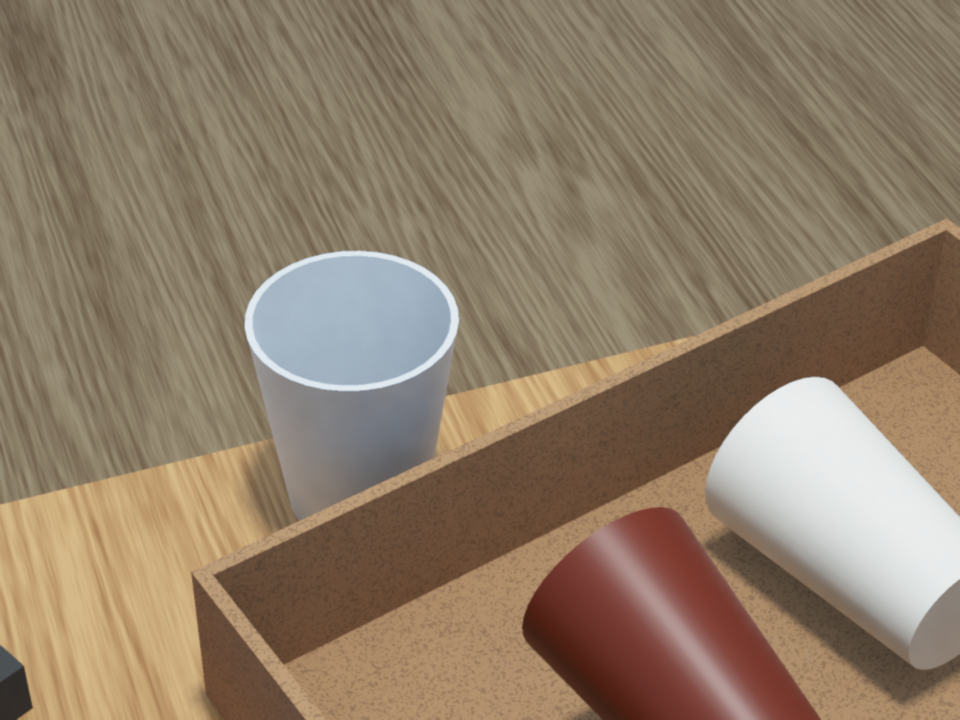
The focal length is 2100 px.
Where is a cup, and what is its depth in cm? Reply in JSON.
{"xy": [348, 345], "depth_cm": 93.9}
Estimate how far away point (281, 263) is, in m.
2.29
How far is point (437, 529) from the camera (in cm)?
88.1
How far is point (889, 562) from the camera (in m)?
0.84
